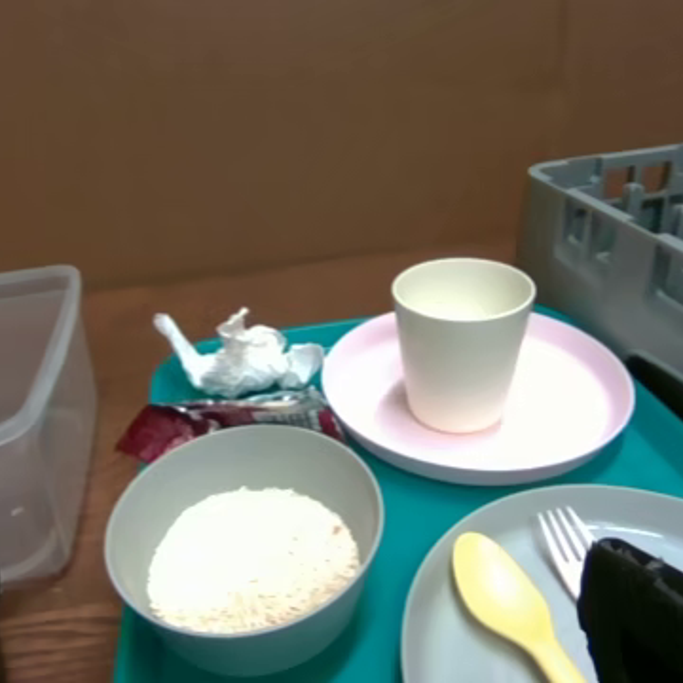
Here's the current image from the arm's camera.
Query: In an unaltered print of this photo, which half, right or left, should you tell a friend to check for the cup?
Result: Right
Query: Suppose a grasp at the current spot misses the cup. Seen from the camera, which side of the empty grasp is the cup on, left or right?
Result: Right
Query: If the round pale plate located at column 568, row 410 were pushed sideways toward the image's nearest edge, would it go left or right?
Result: Right
Query: Is it true that the part of the round pale plate located at column 568, row 410 is anywhere but the left half of the image?
Result: Yes
